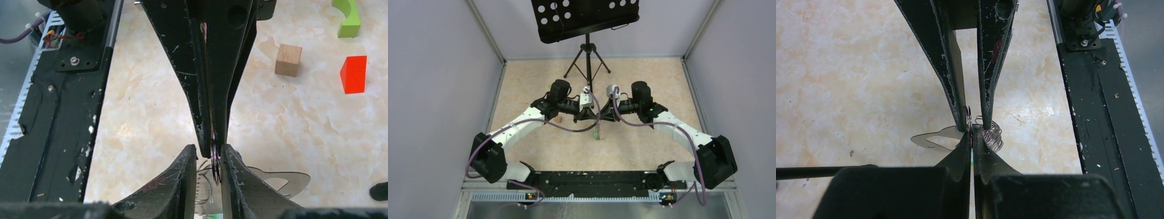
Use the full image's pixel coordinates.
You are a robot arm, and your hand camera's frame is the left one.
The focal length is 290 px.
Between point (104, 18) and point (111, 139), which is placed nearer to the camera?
point (111, 139)

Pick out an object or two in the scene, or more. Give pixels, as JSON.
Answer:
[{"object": "keyring", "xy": [216, 164]}]

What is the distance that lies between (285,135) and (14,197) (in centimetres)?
34.4

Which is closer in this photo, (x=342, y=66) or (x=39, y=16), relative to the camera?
(x=342, y=66)

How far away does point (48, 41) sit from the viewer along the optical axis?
49.3 cm

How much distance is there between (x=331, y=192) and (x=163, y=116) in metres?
0.23

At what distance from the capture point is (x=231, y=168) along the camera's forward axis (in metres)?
0.11

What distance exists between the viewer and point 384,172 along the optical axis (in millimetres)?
310

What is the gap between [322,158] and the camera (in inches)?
13.03

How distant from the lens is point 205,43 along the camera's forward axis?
0.382 ft

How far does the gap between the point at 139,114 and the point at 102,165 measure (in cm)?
8.2

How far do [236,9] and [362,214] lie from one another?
88 mm

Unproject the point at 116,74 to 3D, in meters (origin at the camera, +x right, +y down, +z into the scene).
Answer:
(-0.117, -0.053, 0.446)

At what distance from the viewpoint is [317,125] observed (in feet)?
1.15

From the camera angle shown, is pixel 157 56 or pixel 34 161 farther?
pixel 157 56

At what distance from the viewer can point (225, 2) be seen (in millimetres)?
102

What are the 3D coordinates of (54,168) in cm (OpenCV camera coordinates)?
(-17.8, 7.6, 38.3)

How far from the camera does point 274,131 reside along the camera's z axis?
35.8cm
